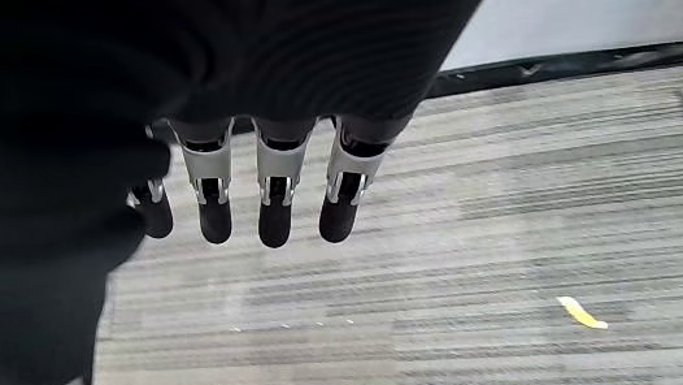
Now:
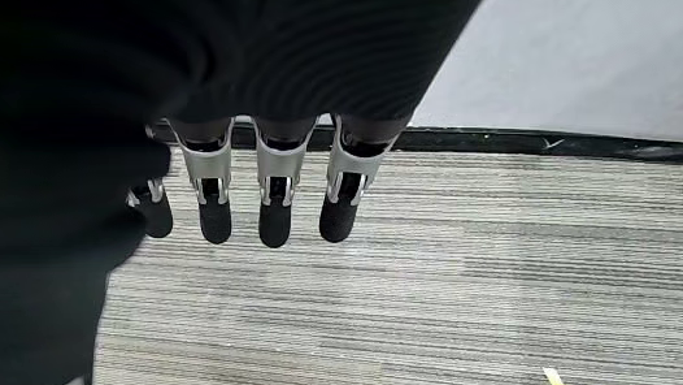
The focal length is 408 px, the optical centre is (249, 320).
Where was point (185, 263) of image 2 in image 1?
[184, 258]
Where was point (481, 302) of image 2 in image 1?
[484, 243]
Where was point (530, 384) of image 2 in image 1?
[549, 317]
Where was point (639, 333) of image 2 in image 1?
[656, 246]
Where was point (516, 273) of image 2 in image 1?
[515, 208]
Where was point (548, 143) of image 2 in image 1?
[526, 71]
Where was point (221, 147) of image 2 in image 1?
on the gripper
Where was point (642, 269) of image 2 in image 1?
[648, 180]
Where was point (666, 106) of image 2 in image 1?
[641, 9]
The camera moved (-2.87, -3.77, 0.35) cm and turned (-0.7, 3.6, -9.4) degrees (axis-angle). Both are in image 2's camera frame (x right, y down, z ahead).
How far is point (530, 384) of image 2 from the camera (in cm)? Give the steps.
Same point in image 1: (549, 317)
Lens distortion: small
With the camera's turn undone = (549, 317) rotated by (0.7, -3.6, 9.4) degrees = (508, 357)
Parallax in y = 357 − 384 = -27 px
Pixels from centre = 357 − 320 = 37 px
Depth = (focal length × move down − pixels from centre × move ahead) / parallax = (408 × (-3.77) − 37 × 0.35) / (-27) = (-1538.16 − 12.95) / (-27) = -1551.11 / (-27) = 57.4 cm
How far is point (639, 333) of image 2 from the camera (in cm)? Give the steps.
Same point in image 1: (656, 246)
Lens distortion: small
With the camera's turn undone = (656, 246) rotated by (0.7, -3.6, 9.4) degrees = (615, 307)
Parallax in y = 307 − 333 = -26 px
Pixels from centre = 307 − 320 = -13 px
Depth = (focal length × move down − pixels from centre × move ahead) / parallax = (408 × (-3.77) − (-13) × 0.35) / (-26) = (-1538.16 − (-4.55)) / (-26) = -1533.61 / (-26) = 59.0 cm
